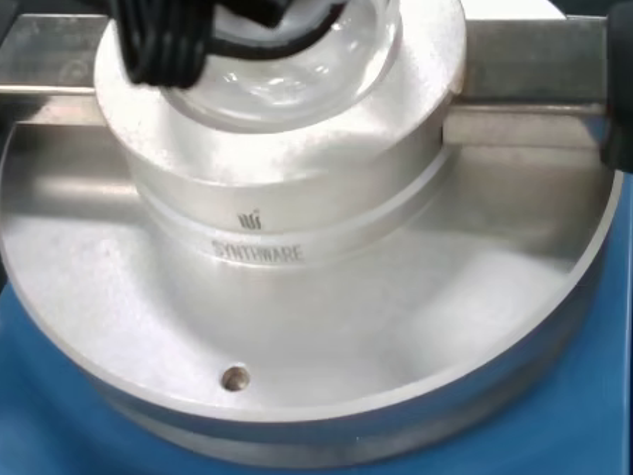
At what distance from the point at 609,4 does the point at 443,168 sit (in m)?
0.20

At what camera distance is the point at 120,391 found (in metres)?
0.17

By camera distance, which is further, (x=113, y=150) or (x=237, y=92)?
(x=113, y=150)

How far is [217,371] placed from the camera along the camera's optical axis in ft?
0.55

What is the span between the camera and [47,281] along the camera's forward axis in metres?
0.18

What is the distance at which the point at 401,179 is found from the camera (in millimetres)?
171

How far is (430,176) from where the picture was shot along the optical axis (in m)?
0.18

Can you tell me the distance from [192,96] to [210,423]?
6.4cm

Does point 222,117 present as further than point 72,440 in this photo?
No

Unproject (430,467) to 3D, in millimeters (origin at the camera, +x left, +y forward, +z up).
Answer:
(-24, 186, -49)

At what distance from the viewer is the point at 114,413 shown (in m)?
0.20

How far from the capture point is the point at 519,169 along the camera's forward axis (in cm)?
18.4

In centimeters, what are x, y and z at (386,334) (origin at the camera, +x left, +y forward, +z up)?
(-1.4, 16.9, -1.9)

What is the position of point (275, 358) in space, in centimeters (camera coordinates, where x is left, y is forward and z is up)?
(0.8, 16.9, -2.4)

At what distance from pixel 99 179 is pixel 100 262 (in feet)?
0.07

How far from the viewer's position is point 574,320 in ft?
0.61

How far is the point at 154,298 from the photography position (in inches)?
7.06

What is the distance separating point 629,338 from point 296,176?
0.296ft

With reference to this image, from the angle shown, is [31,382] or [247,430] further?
[31,382]

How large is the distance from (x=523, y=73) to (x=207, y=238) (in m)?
0.07
